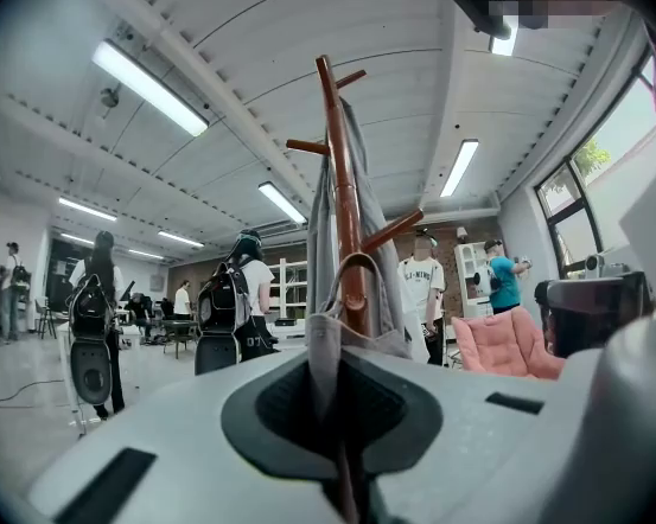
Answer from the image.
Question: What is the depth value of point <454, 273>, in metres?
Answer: 3.20 m.

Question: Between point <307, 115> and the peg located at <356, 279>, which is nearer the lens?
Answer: The peg located at <356, 279>.

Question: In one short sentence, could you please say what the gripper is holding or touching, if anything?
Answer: The gripper appears to be touching a grey fabric item with a looped strap.

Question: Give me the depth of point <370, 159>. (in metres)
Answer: 2.23 m.

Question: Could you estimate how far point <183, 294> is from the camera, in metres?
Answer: 3.39 m.

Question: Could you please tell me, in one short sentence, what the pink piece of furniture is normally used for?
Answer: It is normally used for sitting on.

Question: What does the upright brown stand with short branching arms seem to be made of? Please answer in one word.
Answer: Wood

